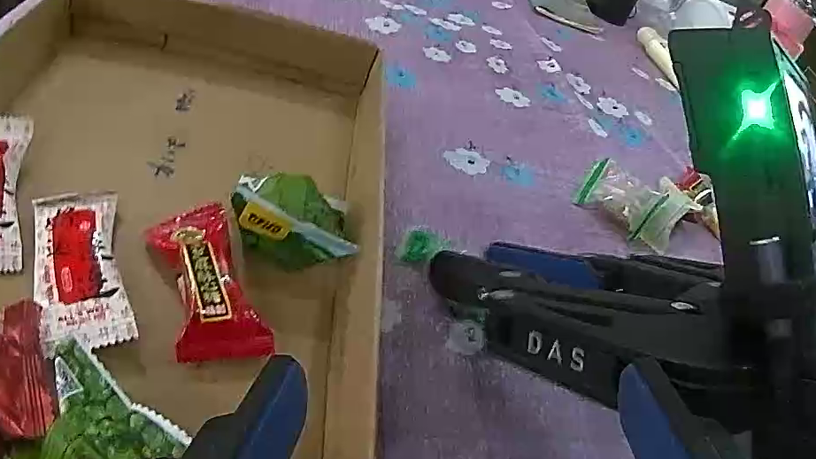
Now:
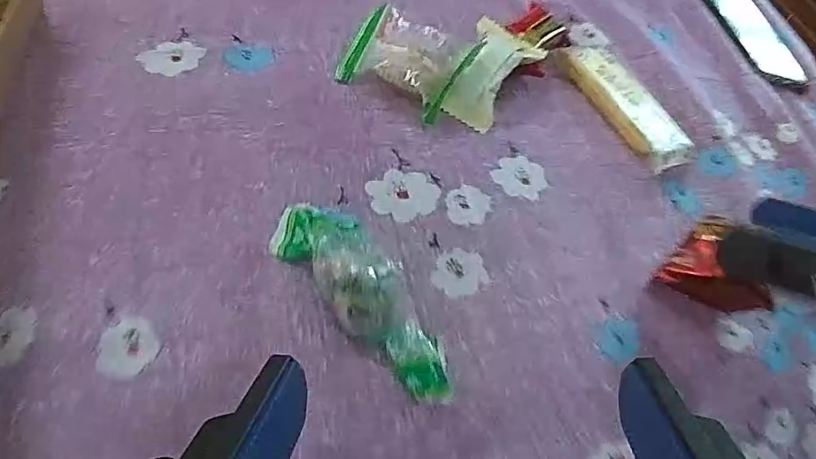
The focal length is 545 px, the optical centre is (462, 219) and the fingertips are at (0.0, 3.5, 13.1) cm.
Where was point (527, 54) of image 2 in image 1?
[692, 206]
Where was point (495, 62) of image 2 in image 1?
[673, 210]
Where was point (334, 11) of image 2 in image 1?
[566, 152]
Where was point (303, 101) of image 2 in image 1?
[554, 212]
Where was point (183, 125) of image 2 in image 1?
[484, 211]
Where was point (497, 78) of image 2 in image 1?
[673, 220]
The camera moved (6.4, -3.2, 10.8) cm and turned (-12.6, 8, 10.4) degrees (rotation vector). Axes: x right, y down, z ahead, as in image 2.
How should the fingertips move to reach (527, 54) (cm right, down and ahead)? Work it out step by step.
Match in image 1: (692, 206)
Lens distortion: too large to triangulate
Depth by eye ≈ 23.4 cm
Right of the camera ≈ 2.9 cm
Down from the camera ≈ -7.3 cm
Offset = (right, down, depth) - fingertips = (2.9, -7.3, 23.4) - (0.0, 3.5, 13.1) = (2.9, -10.8, 10.3) cm
Between the fingers? no
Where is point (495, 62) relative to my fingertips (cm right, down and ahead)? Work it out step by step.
Match in image 1: (673, 210)
Lens distortion: too large to triangulate
Depth by eye ≈ 22.3 cm
Right of the camera ≈ 1.4 cm
Down from the camera ≈ -6.6 cm
Offset = (right, down, depth) - fingertips = (1.4, -6.6, 22.3) - (0.0, 3.5, 13.1) = (1.4, -10.1, 9.2) cm
Between the fingers? no
